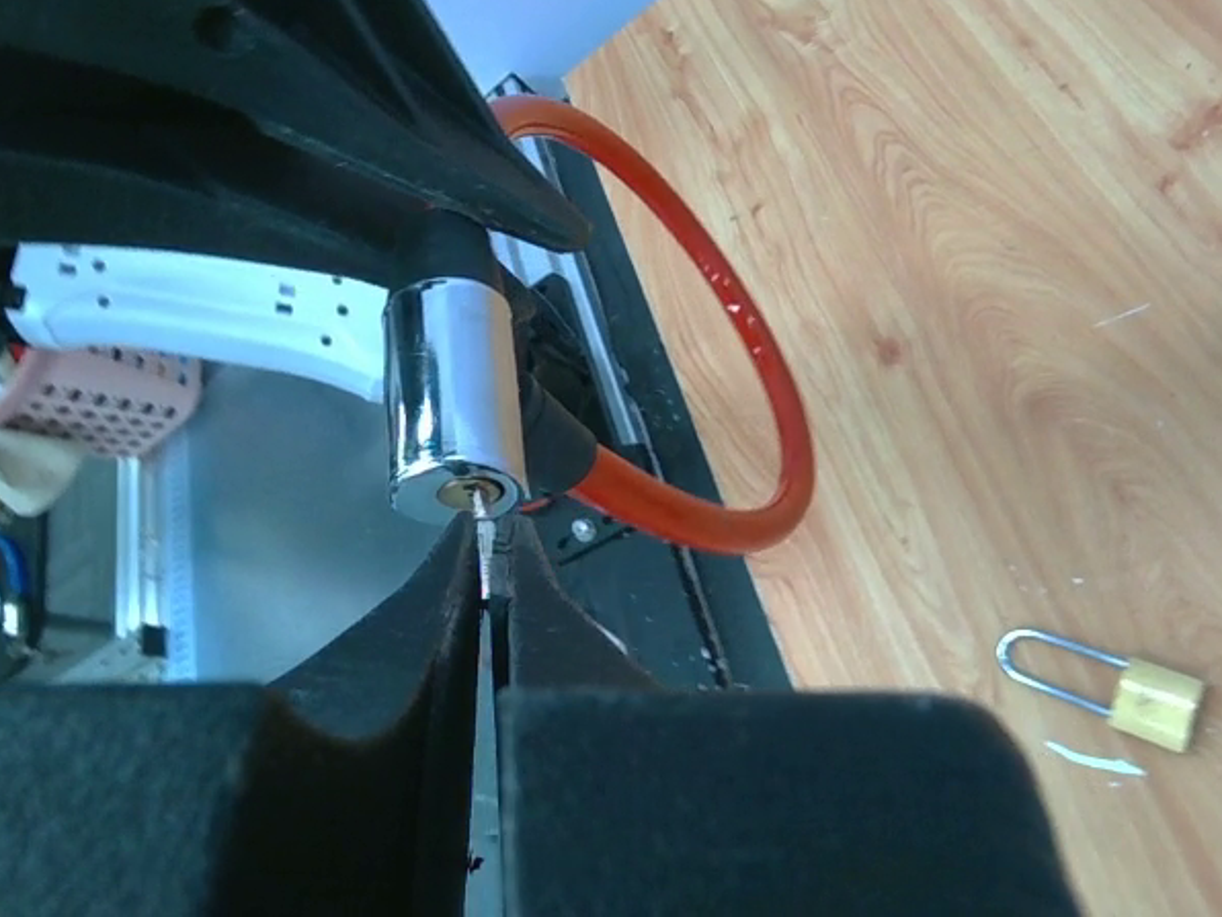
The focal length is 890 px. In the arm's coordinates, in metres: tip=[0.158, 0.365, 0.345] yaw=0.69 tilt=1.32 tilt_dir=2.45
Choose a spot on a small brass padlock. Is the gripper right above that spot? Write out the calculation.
Small brass padlock: at (1157, 696)
Spot straight below the gripper: (963, 692)
Gap right in the picture ≈ 0.073 m
Gap up in the picture ≈ -0.007 m
Picture right, in the arm's axes = (cos(yaw), sin(yaw)) = (cos(0.69), sin(0.69)) = (0.771, 0.637)
Picture up, in the arm's axes = (-sin(yaw), cos(yaw)) = (-0.637, 0.771)
Move = gap right · picture right + gap up · picture up = 0.073 · (0.771, 0.637) + (-0.007) · (-0.637, 0.771) = (0.061, 0.041) m
Target = tip + move = (0.158, 0.365) + (0.061, 0.041) = (0.219, 0.406) m
Length of the move = √(0.061² + 0.041²) = 0.073 m
Lined up (within 0.02 m)? 0.073 ≥ 0.02, so no
